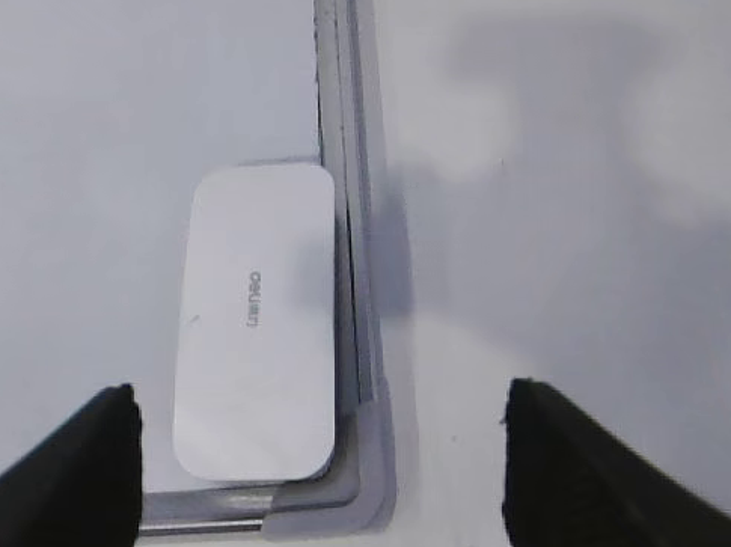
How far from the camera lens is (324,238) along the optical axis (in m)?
0.299

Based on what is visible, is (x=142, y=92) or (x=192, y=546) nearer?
(x=192, y=546)

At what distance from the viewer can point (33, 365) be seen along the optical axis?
322 mm

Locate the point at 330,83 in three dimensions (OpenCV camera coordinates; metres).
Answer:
(-0.017, -0.094, 0.368)

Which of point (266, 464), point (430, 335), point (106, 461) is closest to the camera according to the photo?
point (106, 461)

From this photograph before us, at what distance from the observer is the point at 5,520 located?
0.078 meters

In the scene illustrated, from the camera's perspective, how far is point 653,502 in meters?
0.085

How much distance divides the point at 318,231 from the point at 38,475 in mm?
219

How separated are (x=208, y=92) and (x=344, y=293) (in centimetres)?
13.5

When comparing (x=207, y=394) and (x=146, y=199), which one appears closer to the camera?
(x=207, y=394)

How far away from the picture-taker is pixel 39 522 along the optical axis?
80 millimetres

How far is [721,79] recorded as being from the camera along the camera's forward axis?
14.19 inches

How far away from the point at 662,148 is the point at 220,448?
23.8cm

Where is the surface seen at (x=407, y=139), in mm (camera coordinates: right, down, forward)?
(20, -65, 362)

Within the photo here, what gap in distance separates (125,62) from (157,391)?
183 millimetres

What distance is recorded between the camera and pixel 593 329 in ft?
1.041

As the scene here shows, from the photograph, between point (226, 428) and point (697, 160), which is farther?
point (697, 160)

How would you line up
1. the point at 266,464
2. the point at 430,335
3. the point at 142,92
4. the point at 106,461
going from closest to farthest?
the point at 106,461 → the point at 266,464 → the point at 430,335 → the point at 142,92

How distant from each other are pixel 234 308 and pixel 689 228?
20.0 cm

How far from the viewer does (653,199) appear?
339 mm

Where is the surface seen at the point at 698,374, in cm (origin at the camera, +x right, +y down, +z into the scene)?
(13.3, 4.1, 30.6)

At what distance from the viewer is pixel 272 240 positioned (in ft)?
0.986

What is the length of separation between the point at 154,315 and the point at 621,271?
0.674 ft
